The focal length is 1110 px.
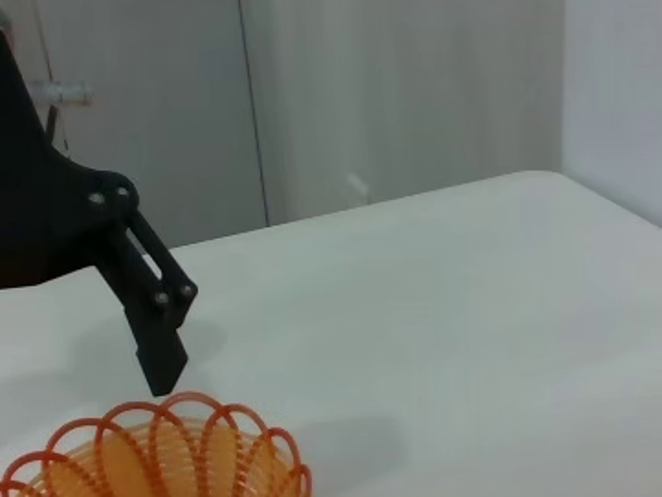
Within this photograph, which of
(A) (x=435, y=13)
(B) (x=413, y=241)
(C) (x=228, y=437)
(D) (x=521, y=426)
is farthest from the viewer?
(A) (x=435, y=13)

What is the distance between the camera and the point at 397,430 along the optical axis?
581 millimetres

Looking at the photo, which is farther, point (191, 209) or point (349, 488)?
point (191, 209)

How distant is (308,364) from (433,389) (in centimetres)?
7.8

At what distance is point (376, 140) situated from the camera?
1553 mm

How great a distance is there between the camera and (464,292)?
72.3 cm

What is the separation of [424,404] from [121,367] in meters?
0.185

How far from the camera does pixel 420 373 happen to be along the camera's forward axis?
0.633m

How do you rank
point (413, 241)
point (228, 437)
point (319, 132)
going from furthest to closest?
point (319, 132) → point (413, 241) → point (228, 437)

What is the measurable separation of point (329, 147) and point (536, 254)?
996mm

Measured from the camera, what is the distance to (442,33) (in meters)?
1.291

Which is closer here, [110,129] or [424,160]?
[424,160]

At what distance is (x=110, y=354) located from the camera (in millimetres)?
672

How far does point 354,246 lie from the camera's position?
0.800m

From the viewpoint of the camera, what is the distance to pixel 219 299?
733 mm

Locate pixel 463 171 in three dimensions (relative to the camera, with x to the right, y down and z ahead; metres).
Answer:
(0.157, -0.091, 1.336)

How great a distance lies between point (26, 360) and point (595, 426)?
13.24 inches

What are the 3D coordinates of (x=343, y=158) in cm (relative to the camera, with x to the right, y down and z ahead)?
(1.9, -13.6, 169.3)

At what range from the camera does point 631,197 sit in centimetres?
82.8

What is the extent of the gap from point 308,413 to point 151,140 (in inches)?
56.30

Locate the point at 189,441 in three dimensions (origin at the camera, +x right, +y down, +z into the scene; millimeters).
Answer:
(-62, 84, 478)

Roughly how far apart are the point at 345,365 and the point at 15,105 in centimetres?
29.7

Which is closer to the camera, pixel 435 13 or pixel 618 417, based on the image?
pixel 618 417
